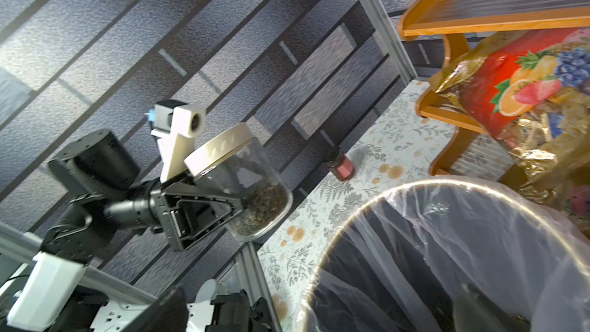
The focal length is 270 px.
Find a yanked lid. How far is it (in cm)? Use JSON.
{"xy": [220, 148], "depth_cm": 29.9}
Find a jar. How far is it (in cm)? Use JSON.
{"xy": [258, 173], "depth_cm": 32.2}
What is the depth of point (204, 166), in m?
0.295
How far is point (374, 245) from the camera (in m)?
0.306
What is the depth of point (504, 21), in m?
0.303
